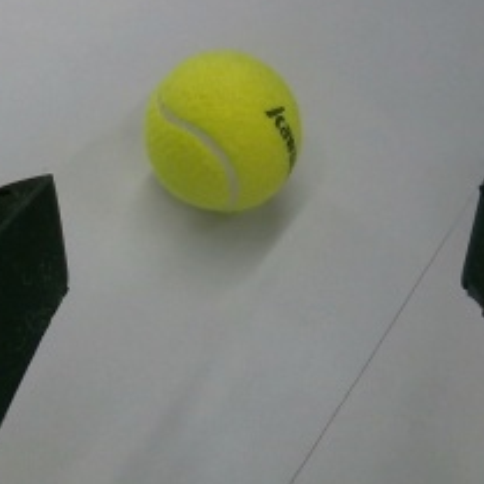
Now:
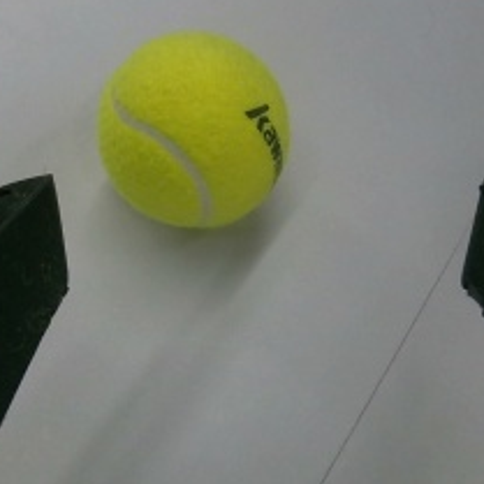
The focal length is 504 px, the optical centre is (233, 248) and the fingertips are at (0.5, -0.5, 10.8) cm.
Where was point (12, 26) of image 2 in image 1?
[67, 51]
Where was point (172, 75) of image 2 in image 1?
[207, 83]
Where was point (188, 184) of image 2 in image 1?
[219, 169]
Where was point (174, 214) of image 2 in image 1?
[207, 197]
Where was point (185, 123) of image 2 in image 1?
[218, 120]
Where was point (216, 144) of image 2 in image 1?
[242, 137]
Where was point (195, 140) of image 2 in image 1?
[226, 133]
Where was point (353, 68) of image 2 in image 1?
[357, 83]
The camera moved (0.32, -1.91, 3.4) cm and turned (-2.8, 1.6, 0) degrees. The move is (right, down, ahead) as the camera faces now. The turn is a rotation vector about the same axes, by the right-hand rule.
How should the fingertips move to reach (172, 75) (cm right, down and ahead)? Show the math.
Match in image 1: (207, 83)
Lens distortion: small
Corrected for the turn = (207, 83) rotated by (2.8, -1.6, 0) degrees = (192, 55)
Shift in x = 192 − 172 = 20 px
Pixels from centre = 192 − 233 = -41 px
Depth = (focal length × move right − pixels from centre × move ahead) ÷ shift = (504 × 0.32 − (-41) × 3.4) ÷ 20 = (161.28 − (-139.4)) ÷ 20 = 300.68 ÷ 20 = 15.0 cm
Right of the camera = (x − centre x) × depth ÷ focal length = (172 − 233) × 15.0 ÷ 504 = -1.8 cm
Down from the camera = (y − centre y) × depth ÷ focal length = (75 − 248) × 15.0 ÷ 504 = -5.1 cm
Offset = (right, down, depth) − fingertips = (-1.8, -5.1, 15.0) − (0.5, -0.5, 10.8) = (-2.3, -4.6, 4.2) cm
Would the fingertips close on that exact spot? no
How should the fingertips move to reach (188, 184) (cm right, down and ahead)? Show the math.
Match in image 1: (219, 169)
Lens distortion: small
Corrected for the turn = (219, 169) rotated by (2.8, -1.6, 0) degrees = (205, 143)
Shift in y = 143 − 184 = -41 px
Pixels from centre = 143 − 248 = -105 px
Depth = (focal length × move down − pixels from centre × move ahead) ÷ shift = (504 × (-1.91) − (-105) × 3.4) ÷ (-41) = (-962.64 − (-357)) ÷ (-41) = -605.64 ÷ (-41) = 14.8 cm
Right of the camera = (x − centre x) × depth ÷ focal length = (188 − 233) × 14.8 ÷ 504 = -1.3 cm
Down from the camera = (y − centre y) × depth ÷ focal length = (184 − 248) × 14.8 ÷ 504 = -1.9 cm
Offset = (right, down, depth) − fingertips = (-1.3, -1.9, 14.8) − (0.5, -0.5, 10.8) = (-1.8, -1.4, 4.0) cm
Would the fingertips close on that exact spot? no
